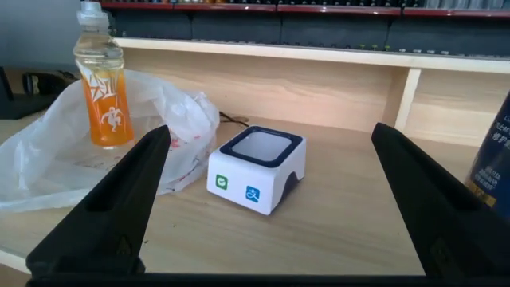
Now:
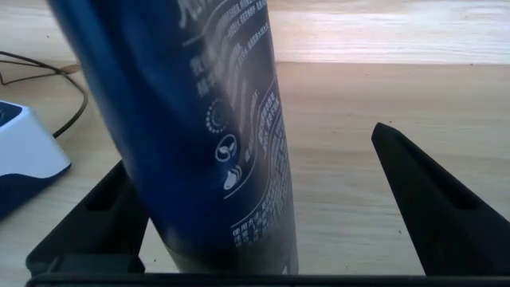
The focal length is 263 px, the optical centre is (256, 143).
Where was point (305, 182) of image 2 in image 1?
hidden
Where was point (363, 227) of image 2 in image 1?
out of view
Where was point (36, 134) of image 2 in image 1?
[303, 153]
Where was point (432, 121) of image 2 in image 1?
out of view
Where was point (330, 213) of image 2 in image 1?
hidden
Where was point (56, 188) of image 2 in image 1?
[297, 188]
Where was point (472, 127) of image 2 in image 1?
out of view
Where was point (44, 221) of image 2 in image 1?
[309, 203]
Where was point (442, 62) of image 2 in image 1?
out of view
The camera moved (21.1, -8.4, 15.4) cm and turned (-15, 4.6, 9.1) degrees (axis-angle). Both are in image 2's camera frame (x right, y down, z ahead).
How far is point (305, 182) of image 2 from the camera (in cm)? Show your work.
Match in image 1: hidden, so can't triangulate
Depth by eye ≈ 22.2 cm
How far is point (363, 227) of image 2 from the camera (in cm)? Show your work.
Match in image 1: out of view, so can't triangulate
Depth by eye ≈ 18.7 cm
